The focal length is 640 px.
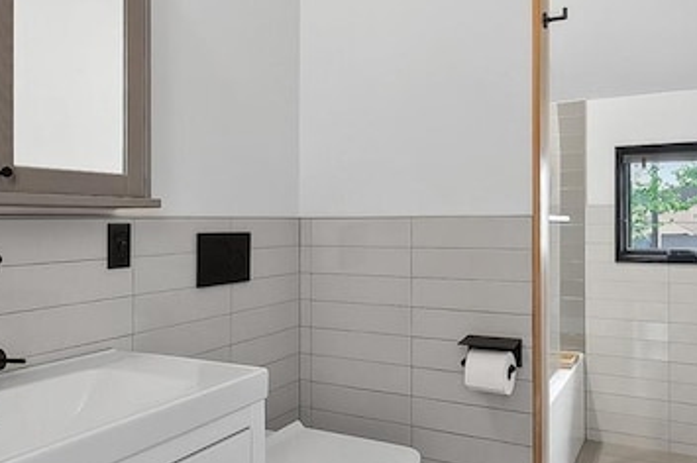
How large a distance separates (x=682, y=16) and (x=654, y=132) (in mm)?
649

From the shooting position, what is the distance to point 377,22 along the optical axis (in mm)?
2233

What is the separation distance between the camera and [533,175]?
6.53ft

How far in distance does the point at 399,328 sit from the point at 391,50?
3.15ft

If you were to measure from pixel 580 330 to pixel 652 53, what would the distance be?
150 cm

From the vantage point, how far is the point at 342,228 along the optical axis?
2293mm

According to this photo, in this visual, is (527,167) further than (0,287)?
Yes

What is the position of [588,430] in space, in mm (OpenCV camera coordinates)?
(1322, 1098, 3570)

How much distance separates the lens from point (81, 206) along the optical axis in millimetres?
1429

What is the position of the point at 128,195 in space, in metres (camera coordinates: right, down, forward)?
(-0.55, -0.09, 1.60)

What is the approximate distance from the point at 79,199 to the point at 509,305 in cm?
129

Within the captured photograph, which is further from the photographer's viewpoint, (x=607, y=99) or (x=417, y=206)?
(x=607, y=99)

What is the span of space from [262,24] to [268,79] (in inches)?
7.2

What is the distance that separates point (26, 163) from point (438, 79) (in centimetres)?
131

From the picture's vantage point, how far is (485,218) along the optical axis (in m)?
2.06

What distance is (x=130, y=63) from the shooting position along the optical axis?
1.60m

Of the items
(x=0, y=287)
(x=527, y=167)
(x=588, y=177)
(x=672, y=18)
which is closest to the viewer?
(x=0, y=287)

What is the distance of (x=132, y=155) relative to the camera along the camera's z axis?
161 cm

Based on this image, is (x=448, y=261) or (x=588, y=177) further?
(x=588, y=177)

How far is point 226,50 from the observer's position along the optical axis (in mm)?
2022

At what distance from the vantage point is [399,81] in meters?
2.20

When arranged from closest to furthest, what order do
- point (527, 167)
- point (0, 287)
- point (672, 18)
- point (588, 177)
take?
1. point (0, 287)
2. point (527, 167)
3. point (672, 18)
4. point (588, 177)

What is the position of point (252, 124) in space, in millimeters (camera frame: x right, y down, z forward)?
(-321, -358, 2138)
